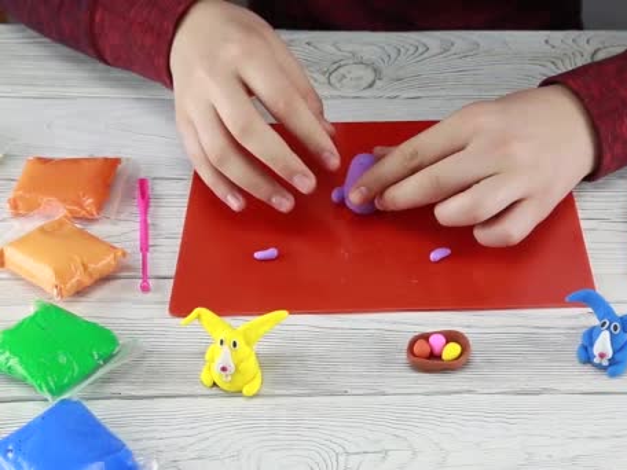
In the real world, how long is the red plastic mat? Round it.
Probably 0.26 m.

